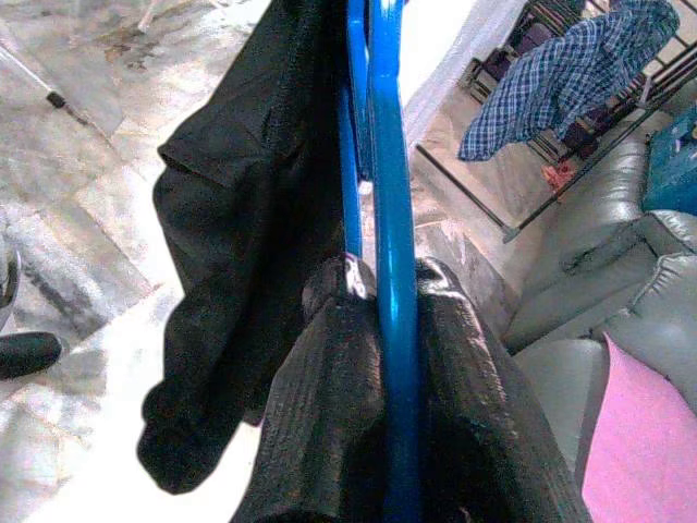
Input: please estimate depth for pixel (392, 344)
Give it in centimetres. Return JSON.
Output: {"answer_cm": 6.7}
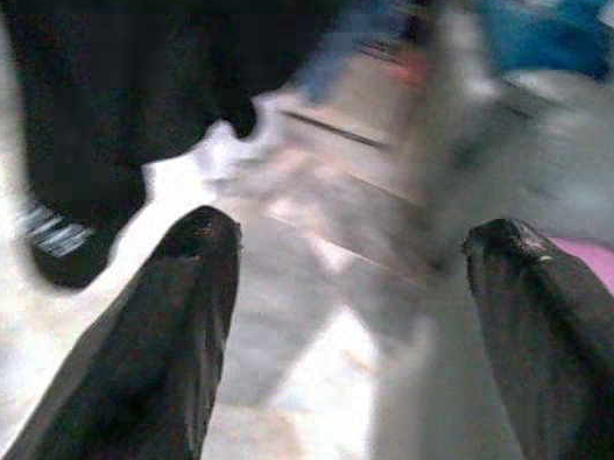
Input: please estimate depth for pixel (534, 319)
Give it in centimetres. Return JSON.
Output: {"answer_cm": 6.9}
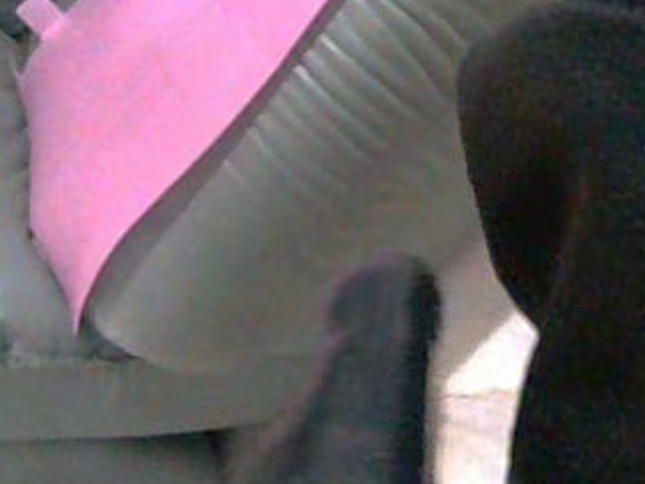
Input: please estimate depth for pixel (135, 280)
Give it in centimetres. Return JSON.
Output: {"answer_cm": 72.3}
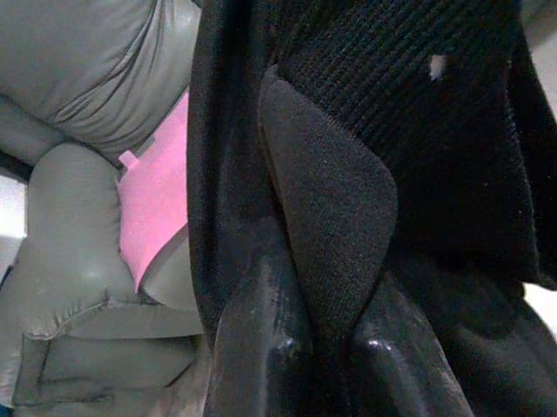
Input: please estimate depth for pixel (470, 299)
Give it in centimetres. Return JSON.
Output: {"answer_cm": 10.8}
